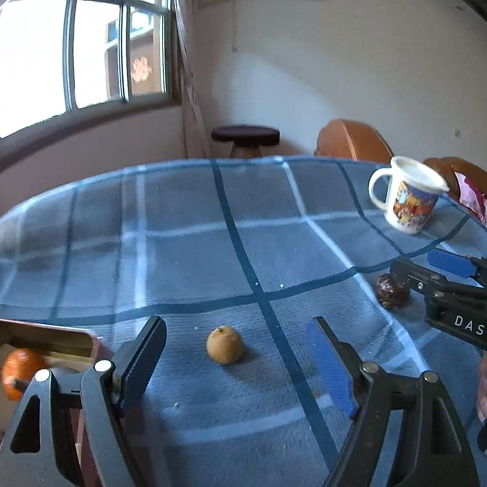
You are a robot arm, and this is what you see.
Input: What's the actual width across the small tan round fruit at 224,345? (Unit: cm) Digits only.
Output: 2.6
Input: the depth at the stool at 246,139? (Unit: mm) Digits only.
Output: 1758
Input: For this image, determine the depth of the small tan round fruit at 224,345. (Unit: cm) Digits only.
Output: 14.4
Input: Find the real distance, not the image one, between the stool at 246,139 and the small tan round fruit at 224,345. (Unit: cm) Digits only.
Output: 193.4
